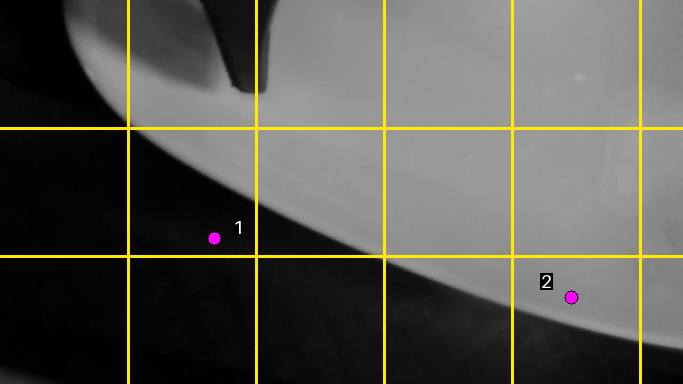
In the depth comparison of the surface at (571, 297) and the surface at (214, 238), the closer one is the surface at (214, 238).
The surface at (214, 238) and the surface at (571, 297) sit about 110 millimeters from each other.
